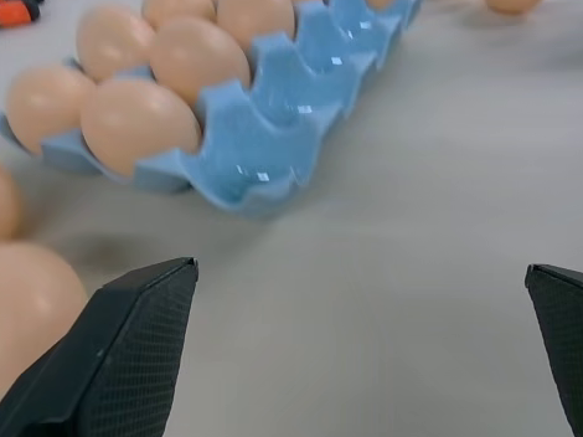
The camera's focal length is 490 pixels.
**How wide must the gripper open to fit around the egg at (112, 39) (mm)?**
I'd say 35 millimetres.

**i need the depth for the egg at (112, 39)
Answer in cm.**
Approximately 22 centimetres.

